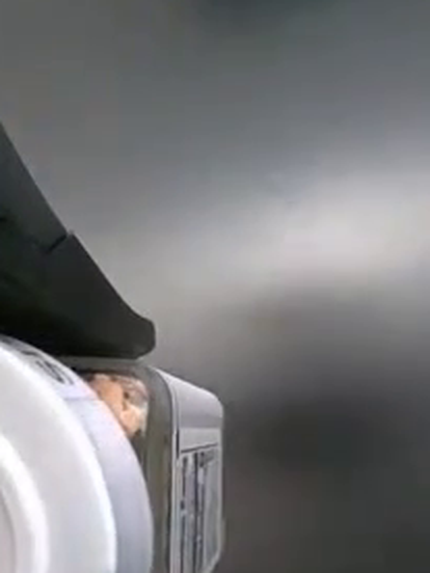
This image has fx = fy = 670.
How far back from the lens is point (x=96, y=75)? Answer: about 27.5 cm
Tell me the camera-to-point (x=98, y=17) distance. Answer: about 27.8 cm
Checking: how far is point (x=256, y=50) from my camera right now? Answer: about 25.9 cm
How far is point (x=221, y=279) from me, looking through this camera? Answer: about 25.2 cm
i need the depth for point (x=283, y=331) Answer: about 24.4 cm
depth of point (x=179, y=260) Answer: about 25.7 cm
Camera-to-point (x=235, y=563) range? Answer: about 23.6 cm
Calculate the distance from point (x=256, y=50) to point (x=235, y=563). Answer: about 18.5 cm
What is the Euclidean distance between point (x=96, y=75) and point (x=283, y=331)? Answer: about 11.9 cm
